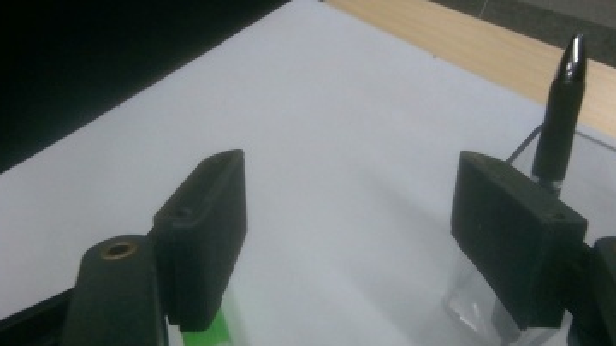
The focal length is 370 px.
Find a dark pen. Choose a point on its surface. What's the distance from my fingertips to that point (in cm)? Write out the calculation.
Where the fingertips would meet: at (345, 172), depth ~ 11.2 cm
Dark pen: at (558, 120), depth ~ 13.7 cm
Ahead = object depth - fingertip depth = 13.7 - 11.2 = 2.5 cm
Right of the fingertips ~ 8.1 cm
Down from the fingertips ~ -1.8 cm
Distance = sqrt(ahead**2 + right**2 + down**2) = sqrt(2.5**2 + 8.1**2 + (-1.8)**2) = 8.7 cm
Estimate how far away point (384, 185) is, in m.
0.268
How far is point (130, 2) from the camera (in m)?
0.887
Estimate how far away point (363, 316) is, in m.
0.214
